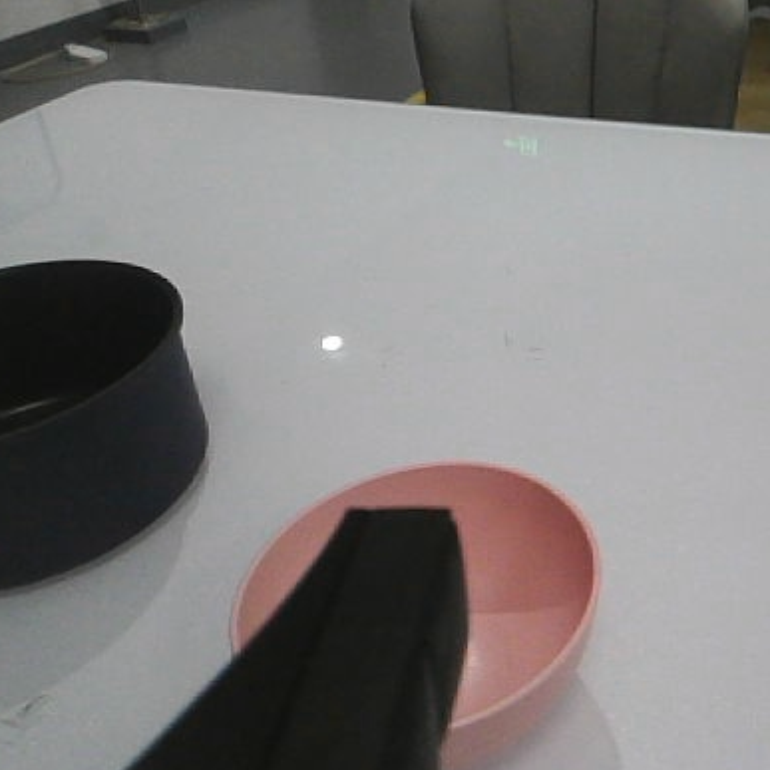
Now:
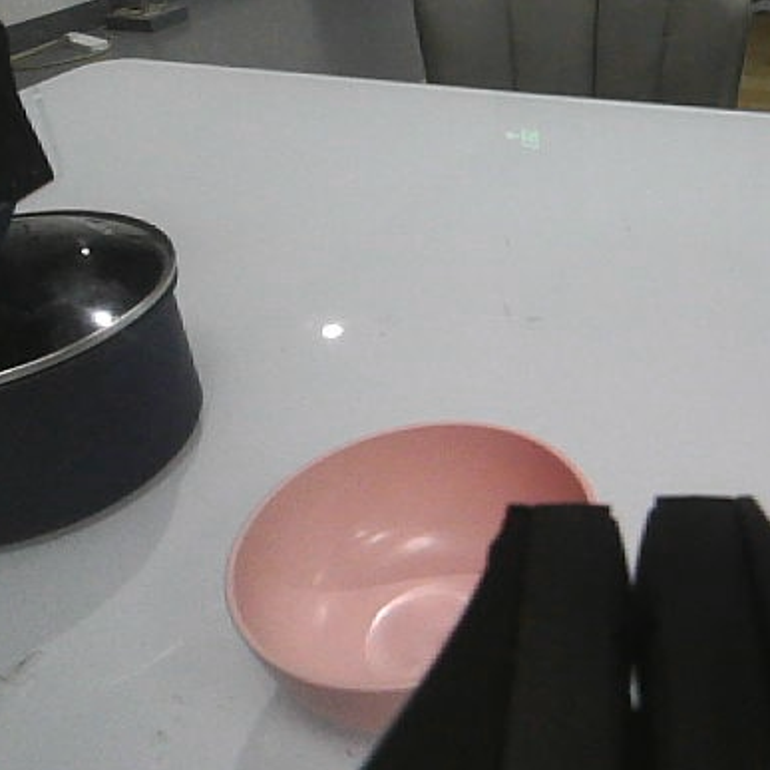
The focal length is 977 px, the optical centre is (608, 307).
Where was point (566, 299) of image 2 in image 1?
[566, 328]
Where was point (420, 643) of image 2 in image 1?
hidden
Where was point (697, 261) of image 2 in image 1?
[697, 288]
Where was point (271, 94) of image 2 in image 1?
[271, 117]
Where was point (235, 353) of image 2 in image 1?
[237, 386]
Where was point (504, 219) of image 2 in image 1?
[504, 245]
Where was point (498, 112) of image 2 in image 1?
[497, 134]
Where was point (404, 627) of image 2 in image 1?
hidden
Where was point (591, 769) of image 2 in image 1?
on the gripper
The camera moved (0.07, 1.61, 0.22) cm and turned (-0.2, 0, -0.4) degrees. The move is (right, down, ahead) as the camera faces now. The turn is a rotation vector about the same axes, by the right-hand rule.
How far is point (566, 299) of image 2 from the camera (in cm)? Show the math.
Match in image 1: (566, 328)
Lens distortion: small
With the camera's turn undone = (566, 328) rotated by (0.2, 0, 0.4) degrees = (566, 324)
Disparity in y = 324 - 299 = 25 px
Pixels from centre = 324 - 307 = 17 px
Depth = (focal length * move down - pixels from centre * move ahead) / disparity = (977 * 1.61 - 17 * 0.22) / 25 = (1572.97 - 3.74) / 25 = 1569.23 / 25 = 62.8 cm
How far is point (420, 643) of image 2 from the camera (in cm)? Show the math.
Match in image 1: hidden, so can't triangulate
Depth ≈ 38.0 cm
